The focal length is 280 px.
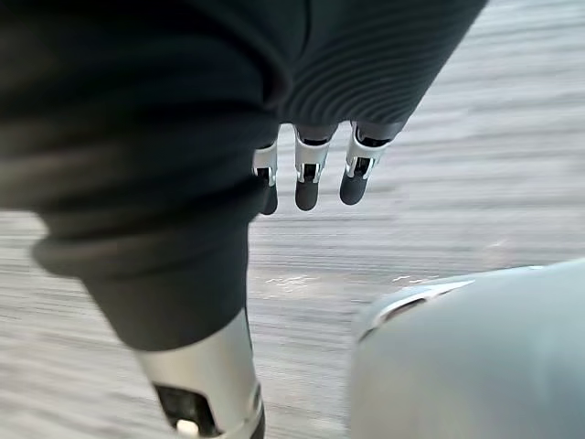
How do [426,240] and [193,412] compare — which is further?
[426,240]

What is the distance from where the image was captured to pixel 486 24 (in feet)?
1.995

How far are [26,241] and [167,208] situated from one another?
41.46 inches

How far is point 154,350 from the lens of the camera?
0.187 feet

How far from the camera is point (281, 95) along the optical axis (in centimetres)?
6.2

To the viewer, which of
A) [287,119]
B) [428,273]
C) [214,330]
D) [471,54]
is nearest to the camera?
[214,330]

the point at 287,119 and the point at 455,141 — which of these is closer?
the point at 287,119

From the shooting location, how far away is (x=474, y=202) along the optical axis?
1.696ft

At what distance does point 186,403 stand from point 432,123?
0.663m

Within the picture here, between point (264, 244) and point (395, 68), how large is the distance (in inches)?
21.13

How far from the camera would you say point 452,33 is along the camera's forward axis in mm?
68

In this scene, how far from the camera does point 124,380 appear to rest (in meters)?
0.602

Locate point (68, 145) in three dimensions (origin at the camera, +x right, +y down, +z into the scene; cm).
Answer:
(-3.2, -1.3, 4.1)

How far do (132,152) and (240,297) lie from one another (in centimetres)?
4.0

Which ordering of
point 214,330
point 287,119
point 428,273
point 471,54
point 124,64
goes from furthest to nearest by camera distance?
point 471,54 > point 428,273 > point 287,119 > point 214,330 > point 124,64

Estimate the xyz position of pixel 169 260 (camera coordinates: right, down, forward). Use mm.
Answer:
(-21, 5, 50)

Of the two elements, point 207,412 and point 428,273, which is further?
point 428,273

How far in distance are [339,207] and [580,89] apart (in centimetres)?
51.6

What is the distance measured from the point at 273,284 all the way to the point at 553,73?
706 mm

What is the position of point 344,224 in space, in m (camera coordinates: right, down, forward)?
(0.119, -0.014, 0.570)

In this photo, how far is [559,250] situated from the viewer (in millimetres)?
463

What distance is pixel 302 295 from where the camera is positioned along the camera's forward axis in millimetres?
551

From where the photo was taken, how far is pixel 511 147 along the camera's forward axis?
525 millimetres
